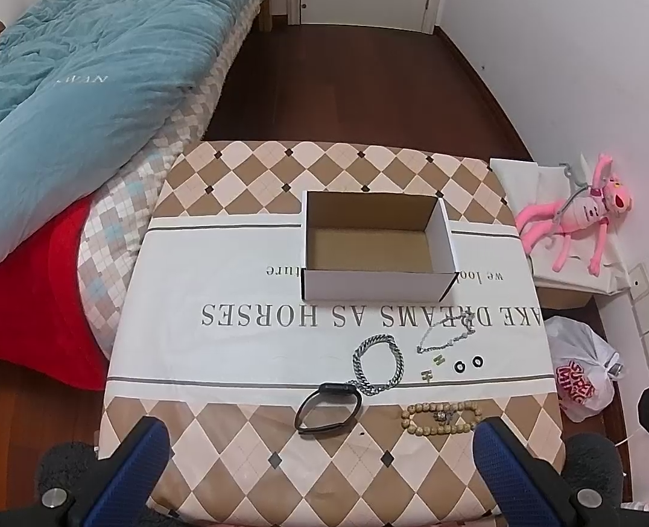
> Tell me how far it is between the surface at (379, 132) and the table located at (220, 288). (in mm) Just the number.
1109
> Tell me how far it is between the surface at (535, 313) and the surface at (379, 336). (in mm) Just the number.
233
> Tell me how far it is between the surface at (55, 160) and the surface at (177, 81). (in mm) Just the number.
269
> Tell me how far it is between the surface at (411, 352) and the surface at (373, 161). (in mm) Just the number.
325
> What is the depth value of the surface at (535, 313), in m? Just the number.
0.453
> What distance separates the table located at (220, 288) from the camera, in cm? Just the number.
45.3
